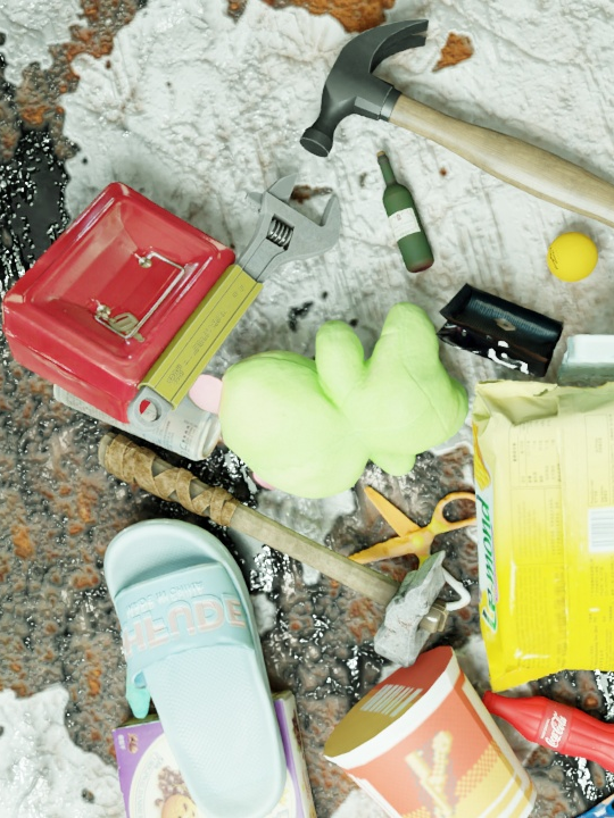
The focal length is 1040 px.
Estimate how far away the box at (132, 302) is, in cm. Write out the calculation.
Edges: (166, 210), (49, 383)
Actual size ~ 16.6 cm
Apparent size = sqrt((166 - 49)**2 + (383 - 210)**2) = 209 px
Distance from the camera = focal length * actual size / apparent size = 1040 * 16.6 / 209 = 82.6 cm
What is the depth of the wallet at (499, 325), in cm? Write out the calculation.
Edges: (442, 308), (553, 352)
Actual size ~ 9.3 cm
Apparent size = sqrt((553 - 442)**2 + (352 - 308)**2) = 119 px
Distance from the camera = focal length * actual size / apparent size = 1040 * 9.3 / 119 = 81.3 cm
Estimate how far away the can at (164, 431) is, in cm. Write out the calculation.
Edges: (56, 385), (212, 451)
Actual size ~ 14.1 cm
Apparent size = sqrt((212 - 56)**2 + (451 - 385)**2) = 169 px
Distance from the camera = focal length * actual size / apparent size = 1040 * 14.1 / 169 = 86.8 cm
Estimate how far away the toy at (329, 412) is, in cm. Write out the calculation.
Edges: (222, 439), (439, 341)
Actual size ~ 18.5 cm
Apparent size = sqrt((439 - 222)**2 + (439 - 341)**2) = 238 px
Distance from the camera = focal length * actual size / apparent size = 1040 * 18.5 / 238 = 80.8 cm
